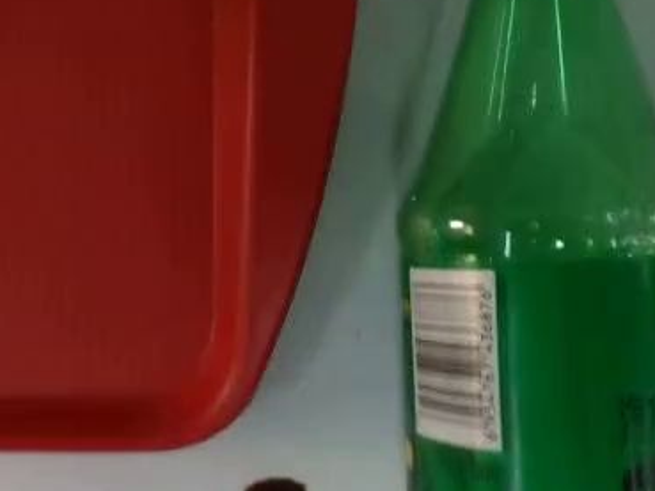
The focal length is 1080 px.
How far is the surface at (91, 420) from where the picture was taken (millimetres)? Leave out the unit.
265

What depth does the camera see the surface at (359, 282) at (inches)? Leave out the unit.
10.4

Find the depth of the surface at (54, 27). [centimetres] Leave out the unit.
26.7

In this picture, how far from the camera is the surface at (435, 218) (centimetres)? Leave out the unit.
21.4

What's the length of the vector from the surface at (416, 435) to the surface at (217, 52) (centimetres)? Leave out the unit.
10.5

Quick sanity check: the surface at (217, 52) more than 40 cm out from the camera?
No

